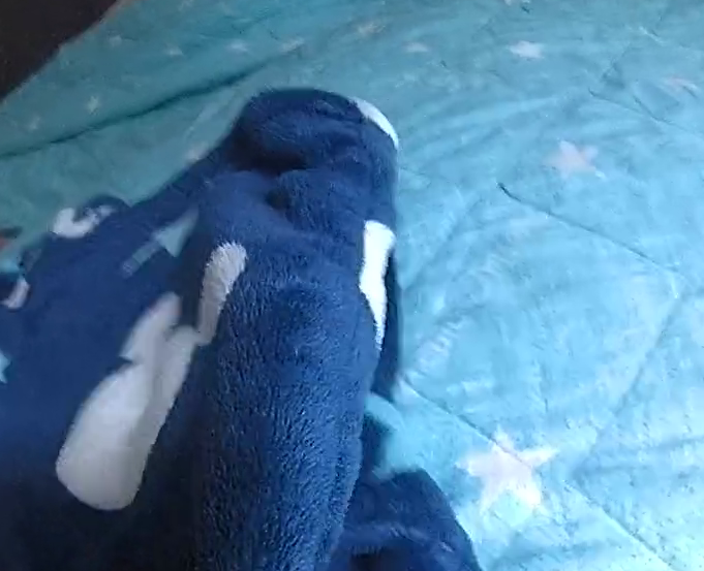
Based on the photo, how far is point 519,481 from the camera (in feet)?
0.589

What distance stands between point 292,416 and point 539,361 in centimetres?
11.5

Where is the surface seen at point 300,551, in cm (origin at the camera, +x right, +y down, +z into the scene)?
(-0.8, 4.6, 10.3)

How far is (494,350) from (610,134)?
0.456ft

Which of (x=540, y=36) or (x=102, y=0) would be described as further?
(x=102, y=0)

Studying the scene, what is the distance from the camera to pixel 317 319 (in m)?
0.137

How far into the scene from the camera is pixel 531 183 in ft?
0.898

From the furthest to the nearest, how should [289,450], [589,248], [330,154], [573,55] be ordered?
[573,55]
[589,248]
[330,154]
[289,450]

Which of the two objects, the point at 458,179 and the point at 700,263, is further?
the point at 458,179

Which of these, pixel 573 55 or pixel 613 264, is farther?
pixel 573 55

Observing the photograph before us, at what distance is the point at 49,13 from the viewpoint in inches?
36.75

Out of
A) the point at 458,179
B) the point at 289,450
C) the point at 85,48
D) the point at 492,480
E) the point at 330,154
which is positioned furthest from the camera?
the point at 85,48

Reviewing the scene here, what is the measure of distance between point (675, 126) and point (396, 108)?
0.512ft

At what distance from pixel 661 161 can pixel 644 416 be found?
13.5cm

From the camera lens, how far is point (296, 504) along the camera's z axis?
10.8cm

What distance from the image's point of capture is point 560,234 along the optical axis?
9.70 inches

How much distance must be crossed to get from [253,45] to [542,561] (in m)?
0.657

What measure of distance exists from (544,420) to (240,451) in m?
0.112

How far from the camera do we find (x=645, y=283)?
21.6cm

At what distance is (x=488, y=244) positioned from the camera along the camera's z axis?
0.839ft

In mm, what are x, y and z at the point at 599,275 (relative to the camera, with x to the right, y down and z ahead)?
(92, -7, 225)

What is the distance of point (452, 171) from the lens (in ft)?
0.977

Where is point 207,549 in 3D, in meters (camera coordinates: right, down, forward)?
(-0.025, 0.046, 0.103)
